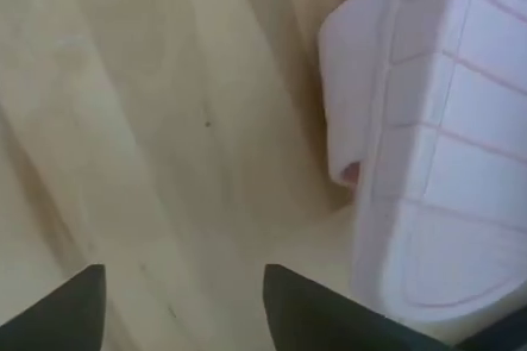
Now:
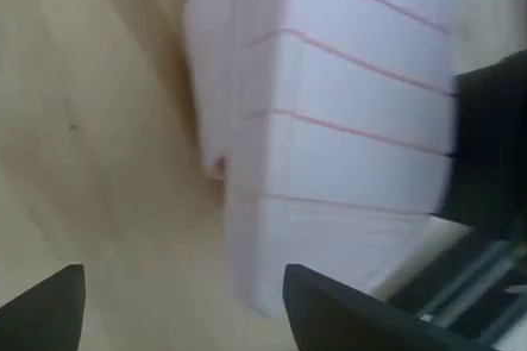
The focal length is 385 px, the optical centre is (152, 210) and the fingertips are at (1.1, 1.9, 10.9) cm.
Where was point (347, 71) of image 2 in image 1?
[490, 91]
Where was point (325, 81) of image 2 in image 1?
[470, 99]
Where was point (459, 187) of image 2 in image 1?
out of view
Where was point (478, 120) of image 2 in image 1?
out of view
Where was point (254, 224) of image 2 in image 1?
[386, 224]
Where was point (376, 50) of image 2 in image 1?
[518, 69]
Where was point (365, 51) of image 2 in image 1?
[509, 71]
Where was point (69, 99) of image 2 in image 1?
[208, 99]
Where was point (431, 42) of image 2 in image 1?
out of view
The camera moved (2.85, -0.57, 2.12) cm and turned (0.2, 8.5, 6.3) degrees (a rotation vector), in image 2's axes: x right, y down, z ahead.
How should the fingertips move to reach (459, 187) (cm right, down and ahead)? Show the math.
Match in image 1: out of view, so can't triangulate
Depth ≈ 16.2 cm
Right of the camera ≈ 13.1 cm
Down from the camera ≈ -1.0 cm
From the fingertips = (right, down, depth) − fingertips = (13.1, -1.0, 16.2) − (1.1, 1.9, 10.9) = (12.0, -2.9, 5.3) cm
Would closing now pinch that exact spot? no
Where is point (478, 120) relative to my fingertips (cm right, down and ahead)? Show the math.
Match in image 1: out of view, so can't triangulate
Depth ≈ 15.1 cm
Right of the camera ≈ 13.0 cm
Down from the camera ≈ -3.6 cm
From the fingertips = (right, down, depth) − fingertips = (13.0, -3.6, 15.1) − (1.1, 1.9, 10.9) = (11.9, -5.5, 4.2) cm
Would closing now pinch that exact spot? no
